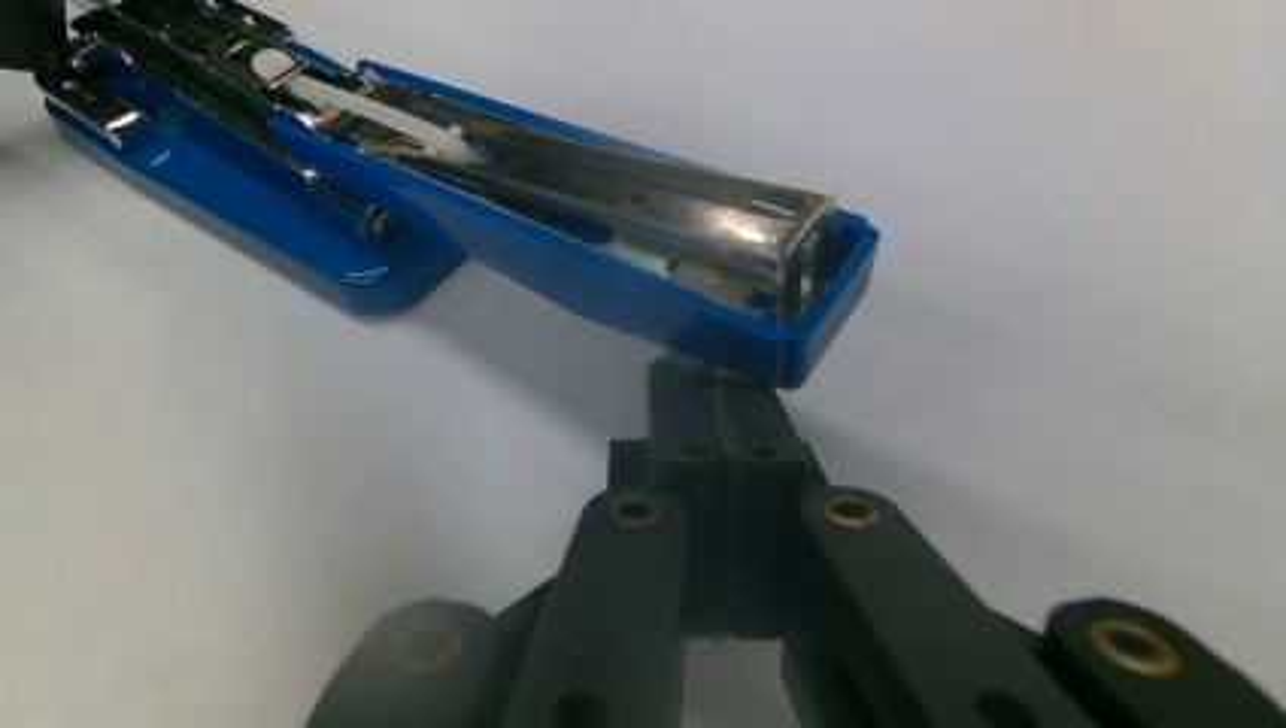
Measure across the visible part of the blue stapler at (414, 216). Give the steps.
Physical size: about 4.7 cm
Opposite edges: (383, 313), (457, 88)
Apparent size = sqrt((457 - 383)^2 + (313 - 88)^2) = 237 px
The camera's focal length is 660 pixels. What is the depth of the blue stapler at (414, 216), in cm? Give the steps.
Distance from the camera = focal length * physical size / apparent size = 660 * 4.7 / 237 = 13.1 cm
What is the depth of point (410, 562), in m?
0.110
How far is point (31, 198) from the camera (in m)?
0.163
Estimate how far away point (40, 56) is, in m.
0.158
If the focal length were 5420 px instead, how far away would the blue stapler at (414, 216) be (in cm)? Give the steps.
Distance from the camera = focal length * physical size / apparent size = 5420 * 4.7 / 237 = 107.5 cm
